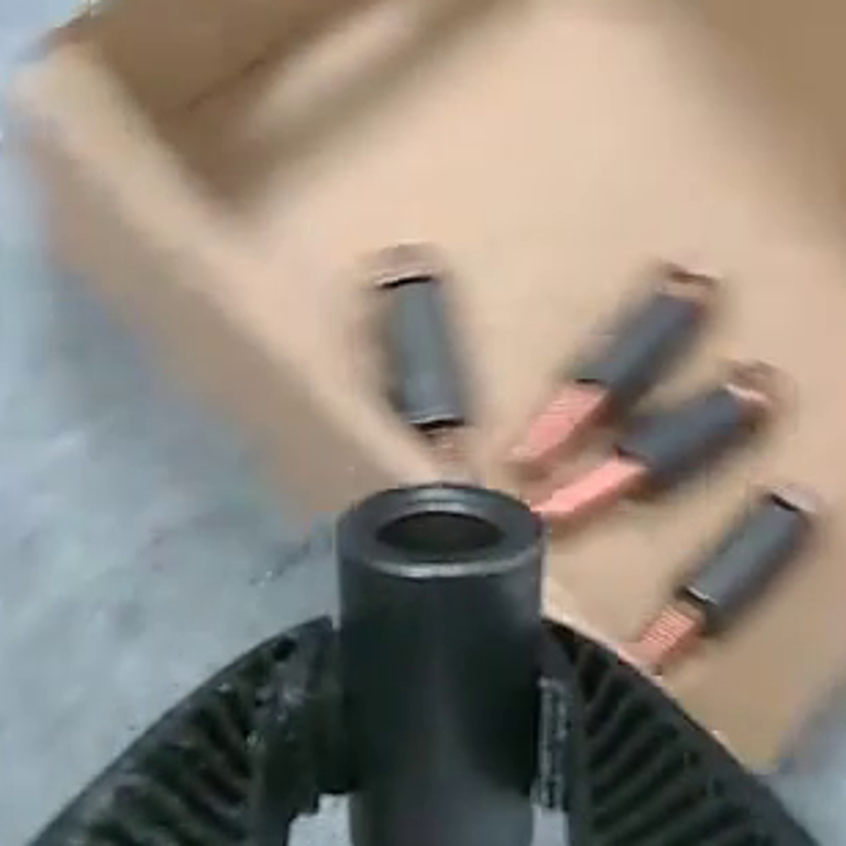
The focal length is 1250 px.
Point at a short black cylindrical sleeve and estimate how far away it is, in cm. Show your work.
Position in the image: (443, 800)
Edge pixels: (339, 688), (542, 688)
Size in pixels = 542 − 339 = 203 px
Real size ≈ 2.1 cm
Depth = focal length × real size ÷ size in pixels = 1250 × 2.1 ÷ 203 = 12.9 cm
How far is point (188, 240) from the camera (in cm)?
22.8
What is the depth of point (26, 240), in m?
0.284
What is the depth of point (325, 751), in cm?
12.5
